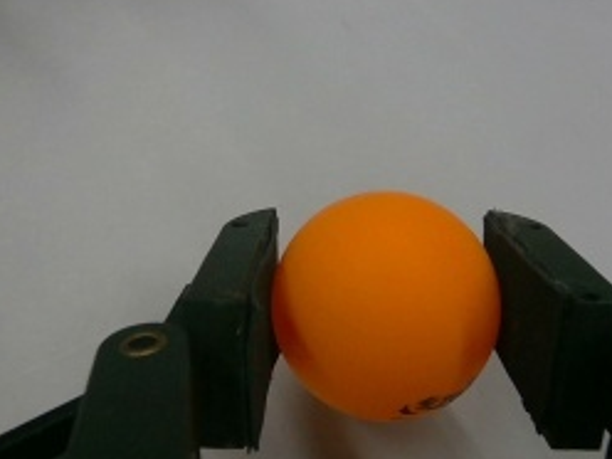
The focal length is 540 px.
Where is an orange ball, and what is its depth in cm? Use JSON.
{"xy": [386, 304], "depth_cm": 7.1}
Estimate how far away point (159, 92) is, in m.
0.17
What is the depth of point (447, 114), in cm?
17.2
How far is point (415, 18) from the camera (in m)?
0.20
